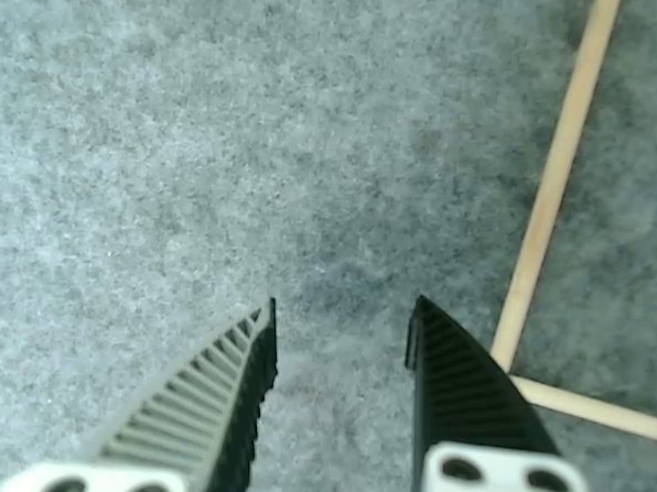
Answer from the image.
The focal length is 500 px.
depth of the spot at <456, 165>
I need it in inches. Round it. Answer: 5 inches
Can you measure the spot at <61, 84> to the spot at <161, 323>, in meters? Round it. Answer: 0.06 meters
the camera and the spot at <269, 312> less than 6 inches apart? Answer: yep
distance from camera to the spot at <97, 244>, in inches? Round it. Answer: 5 inches
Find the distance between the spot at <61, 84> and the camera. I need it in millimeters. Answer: 119 millimeters
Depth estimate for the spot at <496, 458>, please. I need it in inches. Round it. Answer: 3 inches
